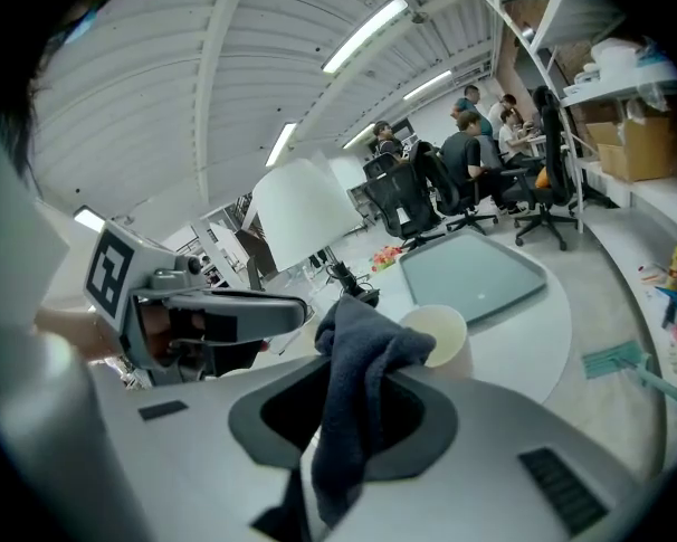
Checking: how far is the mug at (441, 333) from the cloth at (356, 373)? The real-world distance between the mug at (441, 333) and the cloth at (356, 373) is approximately 12.6 cm.
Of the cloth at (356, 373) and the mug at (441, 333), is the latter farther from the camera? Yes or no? yes
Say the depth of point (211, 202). Relative to the camera, point (211, 202) sits at a depth of 324.2 cm.
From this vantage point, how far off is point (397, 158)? From the viewpoint of this photo, point (397, 158) is 131.9 cm away.
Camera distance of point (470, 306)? Point (470, 306) is at a depth of 23.6 cm.
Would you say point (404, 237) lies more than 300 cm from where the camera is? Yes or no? no
